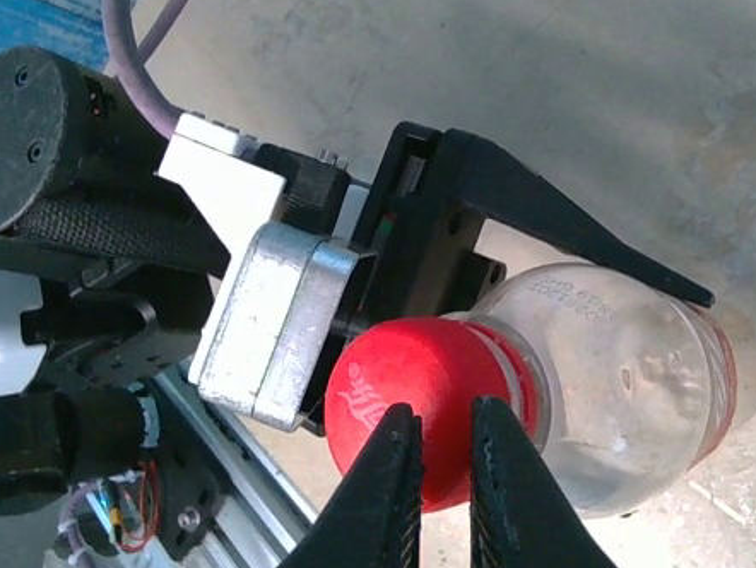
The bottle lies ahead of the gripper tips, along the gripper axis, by 2.0 inches.
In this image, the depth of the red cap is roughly 3.9 inches.
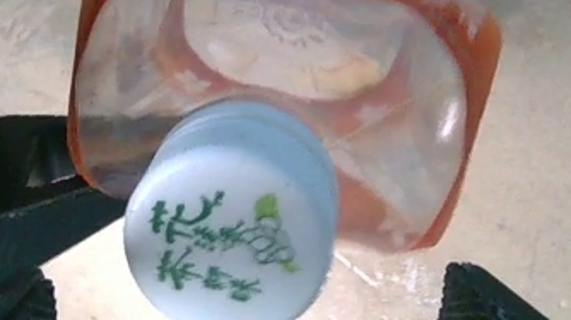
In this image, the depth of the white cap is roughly 3.5 inches.
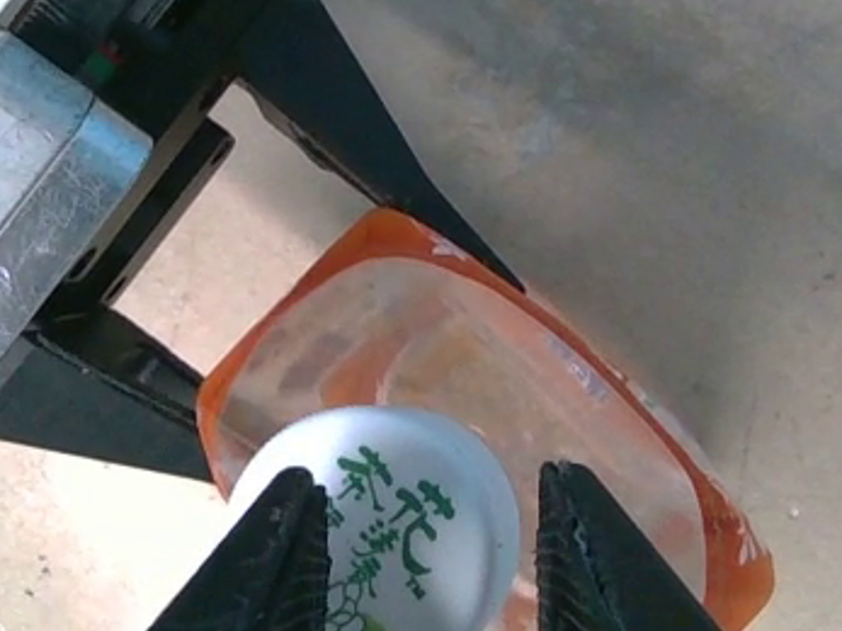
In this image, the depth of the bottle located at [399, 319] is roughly 7.0 inches.
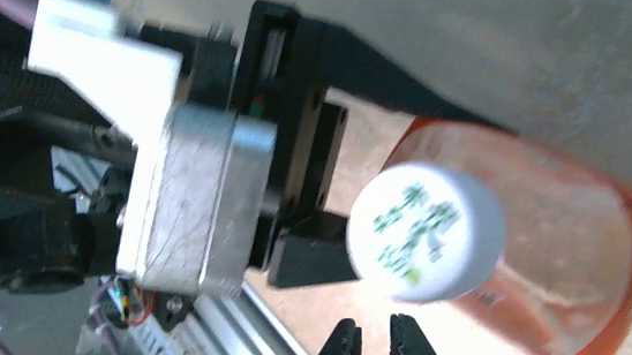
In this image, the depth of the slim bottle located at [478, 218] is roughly 3.4 inches.
